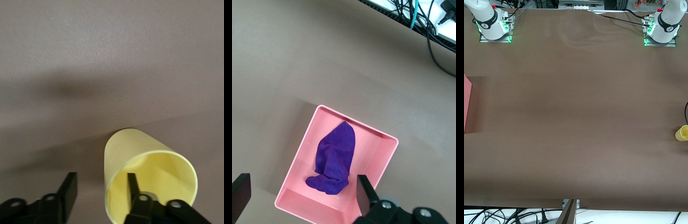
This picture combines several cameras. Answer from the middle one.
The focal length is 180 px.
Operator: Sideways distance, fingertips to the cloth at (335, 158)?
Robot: 2.7 inches right
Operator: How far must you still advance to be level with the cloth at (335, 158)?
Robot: 14.8 inches
